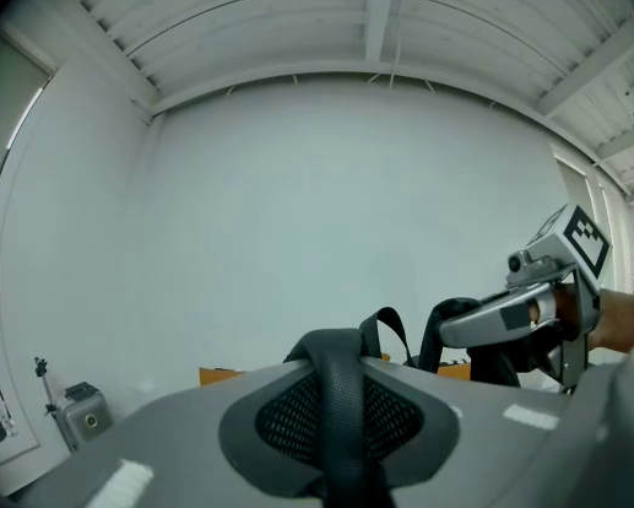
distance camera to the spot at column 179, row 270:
110.5 cm
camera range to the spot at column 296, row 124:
117.7 cm
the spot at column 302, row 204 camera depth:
107.9 cm
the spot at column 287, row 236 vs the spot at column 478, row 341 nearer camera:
the spot at column 478, row 341
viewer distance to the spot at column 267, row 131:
119.0 cm
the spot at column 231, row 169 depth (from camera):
117.2 cm
